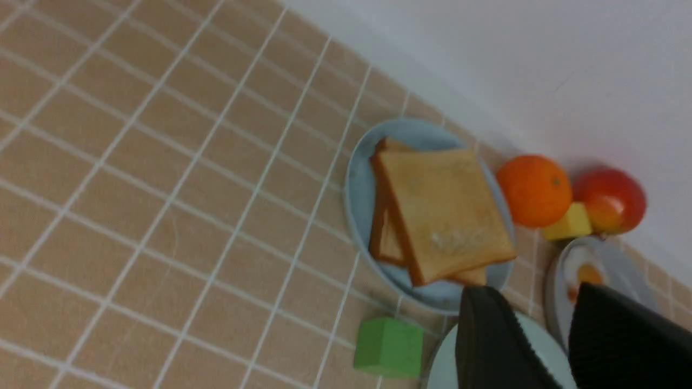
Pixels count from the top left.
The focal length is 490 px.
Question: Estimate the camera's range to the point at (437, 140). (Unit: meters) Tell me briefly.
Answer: In camera coordinates, the point at (437, 140) has a depth of 0.497 meters.

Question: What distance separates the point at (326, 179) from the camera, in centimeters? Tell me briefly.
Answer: From where the picture was taken, the point at (326, 179) is about 41.8 centimeters away.

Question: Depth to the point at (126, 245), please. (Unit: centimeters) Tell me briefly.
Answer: From the lens, the point at (126, 245) is about 30.8 centimeters away.

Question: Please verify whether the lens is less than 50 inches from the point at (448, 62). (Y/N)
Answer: Y

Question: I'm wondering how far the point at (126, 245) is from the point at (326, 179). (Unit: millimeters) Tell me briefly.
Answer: A string stretched from the point at (326, 179) to the point at (126, 245) would measure 170 millimeters.

